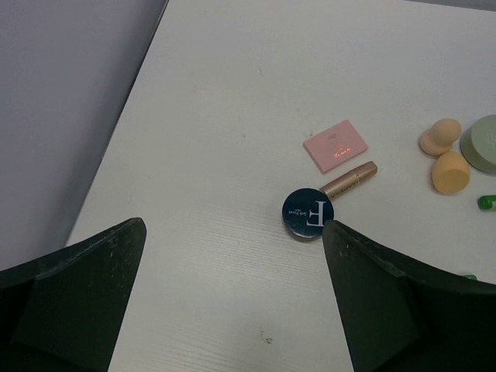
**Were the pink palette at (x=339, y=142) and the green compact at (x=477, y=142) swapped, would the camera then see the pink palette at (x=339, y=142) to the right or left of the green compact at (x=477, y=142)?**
Right

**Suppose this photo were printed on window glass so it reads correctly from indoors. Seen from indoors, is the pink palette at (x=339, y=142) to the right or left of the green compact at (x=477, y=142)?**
Left

